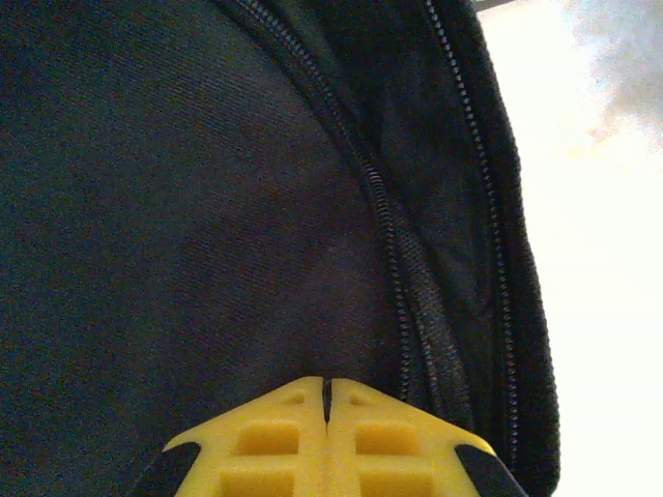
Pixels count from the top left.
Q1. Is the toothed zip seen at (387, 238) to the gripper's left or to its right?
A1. right

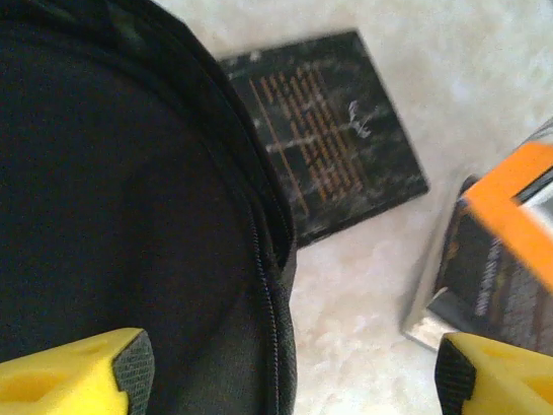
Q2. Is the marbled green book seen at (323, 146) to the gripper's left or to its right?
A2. right

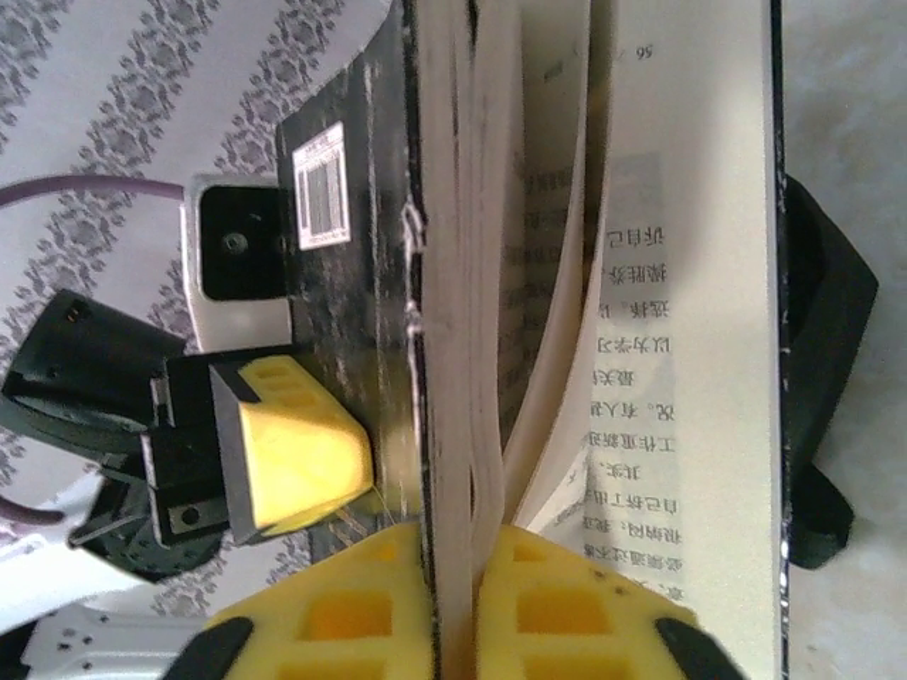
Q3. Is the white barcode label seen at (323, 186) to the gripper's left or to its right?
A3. left

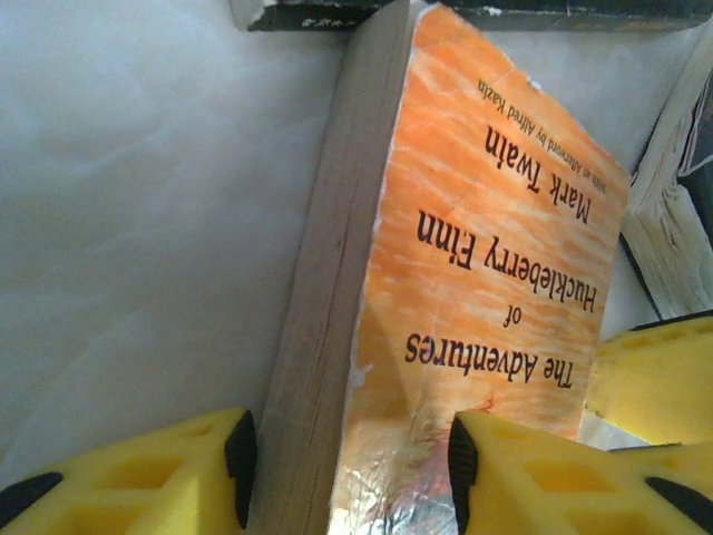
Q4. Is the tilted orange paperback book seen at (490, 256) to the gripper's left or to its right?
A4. right

